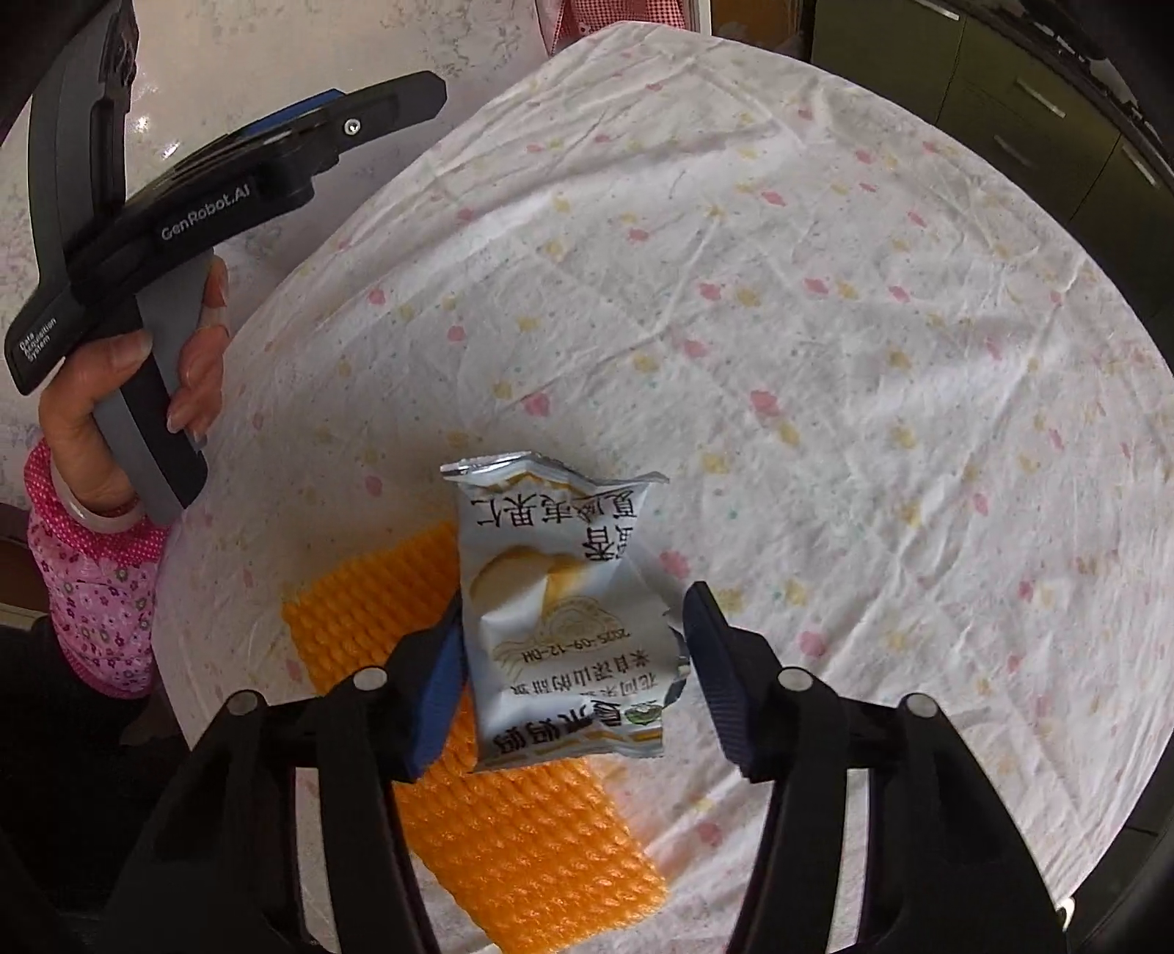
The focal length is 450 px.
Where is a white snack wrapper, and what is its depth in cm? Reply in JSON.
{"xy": [577, 667], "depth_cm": 9.5}
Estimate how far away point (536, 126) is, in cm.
20.2
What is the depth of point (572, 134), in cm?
19.4
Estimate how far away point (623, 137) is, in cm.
18.6
